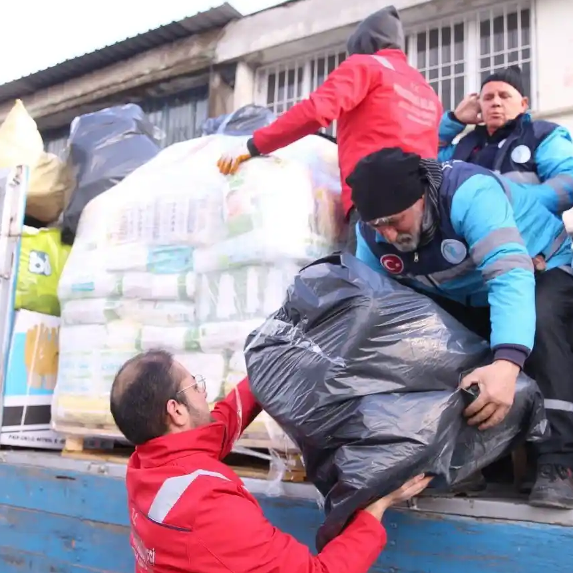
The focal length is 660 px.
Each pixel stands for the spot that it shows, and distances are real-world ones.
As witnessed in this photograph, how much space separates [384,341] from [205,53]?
20.6 ft

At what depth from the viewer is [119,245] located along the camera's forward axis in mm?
2754

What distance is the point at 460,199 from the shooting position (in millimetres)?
1772

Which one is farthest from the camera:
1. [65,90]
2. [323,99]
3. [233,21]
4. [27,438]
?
[65,90]

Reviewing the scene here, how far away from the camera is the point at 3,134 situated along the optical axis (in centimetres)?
352

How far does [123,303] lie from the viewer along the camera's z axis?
2685 mm

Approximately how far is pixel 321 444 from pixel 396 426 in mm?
202

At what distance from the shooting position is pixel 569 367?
180 cm

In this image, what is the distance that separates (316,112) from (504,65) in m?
4.13

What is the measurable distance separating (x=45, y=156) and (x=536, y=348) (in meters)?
2.73

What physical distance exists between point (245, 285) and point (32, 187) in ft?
5.17

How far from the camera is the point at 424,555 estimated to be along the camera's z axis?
167 cm

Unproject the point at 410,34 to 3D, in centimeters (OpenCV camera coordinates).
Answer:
(115, -232, 623)

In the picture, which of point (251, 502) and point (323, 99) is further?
point (323, 99)

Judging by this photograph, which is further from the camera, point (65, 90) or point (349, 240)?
point (65, 90)

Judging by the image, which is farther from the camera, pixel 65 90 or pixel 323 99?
pixel 65 90

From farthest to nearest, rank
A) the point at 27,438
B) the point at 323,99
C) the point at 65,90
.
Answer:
the point at 65,90, the point at 27,438, the point at 323,99

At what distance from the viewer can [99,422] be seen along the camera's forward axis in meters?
2.56

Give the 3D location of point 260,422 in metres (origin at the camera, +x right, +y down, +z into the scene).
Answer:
(-0.09, 0.45, 2.16)

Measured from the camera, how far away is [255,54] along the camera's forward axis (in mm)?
6845

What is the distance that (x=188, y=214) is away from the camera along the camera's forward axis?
8.47 feet

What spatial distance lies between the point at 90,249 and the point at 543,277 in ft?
5.96

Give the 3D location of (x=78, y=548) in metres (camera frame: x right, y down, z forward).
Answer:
(-0.75, 0.94, 2.35)
